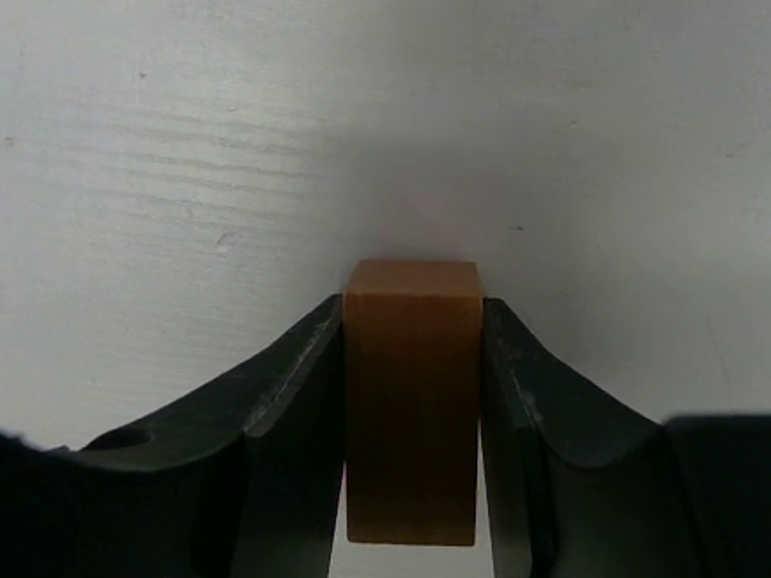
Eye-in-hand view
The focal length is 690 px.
In this image, is the wood block near <411, 313> narrower than 1.3 cm? -> No
Compute the depth of the wood block near <411, 313> in camera coordinates. Answer in cm. -> About 12.5 cm
What's your best estimate of how long the wood block near <411, 313> is (cm)? -> About 5.5 cm
